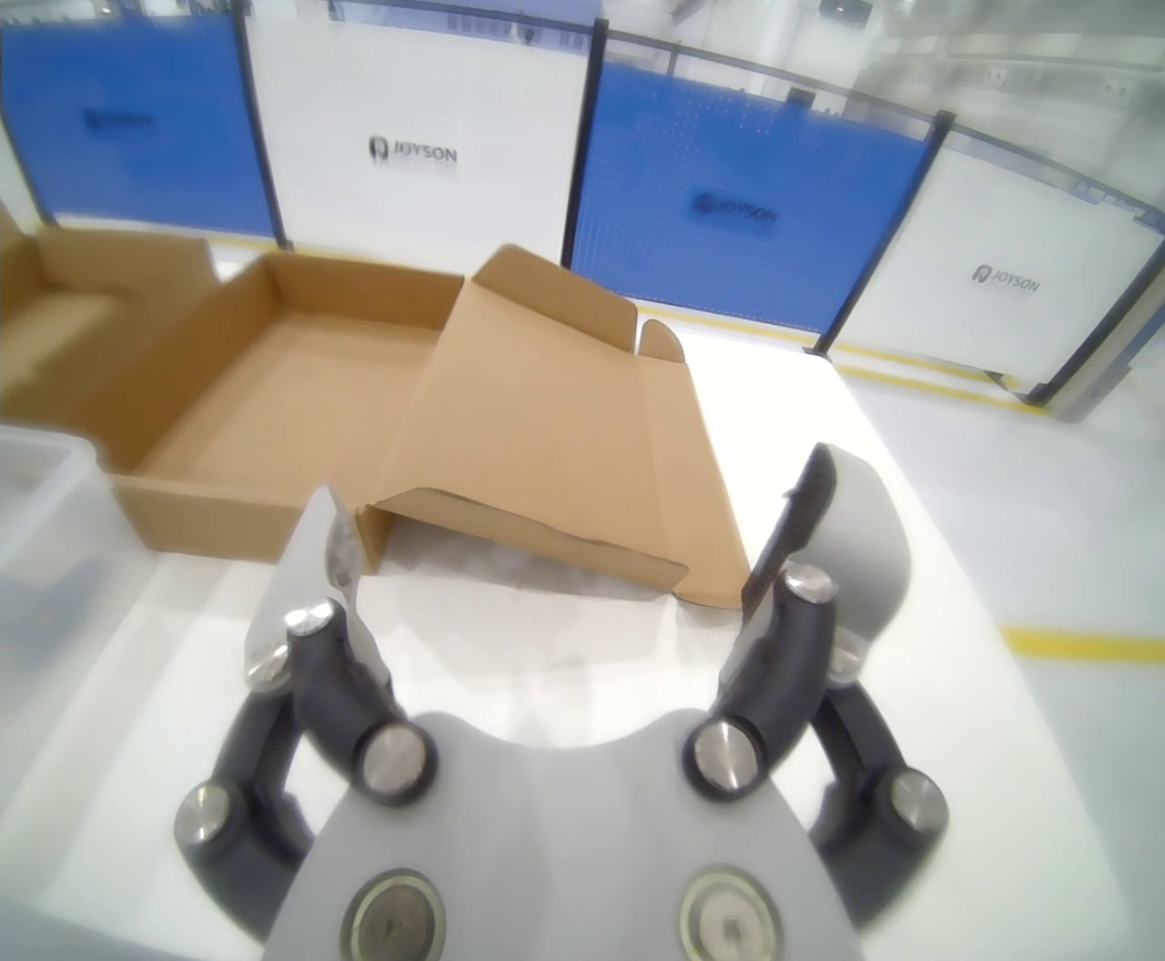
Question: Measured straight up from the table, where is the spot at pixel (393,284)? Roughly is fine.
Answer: 4 centimeters

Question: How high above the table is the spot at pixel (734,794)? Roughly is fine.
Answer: 21 centimeters

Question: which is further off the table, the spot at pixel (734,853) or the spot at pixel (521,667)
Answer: the spot at pixel (734,853)

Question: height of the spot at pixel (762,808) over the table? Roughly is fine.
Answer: 21 centimeters

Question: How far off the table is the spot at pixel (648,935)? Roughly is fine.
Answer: 21 centimeters

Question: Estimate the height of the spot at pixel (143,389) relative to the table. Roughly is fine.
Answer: 4 centimeters

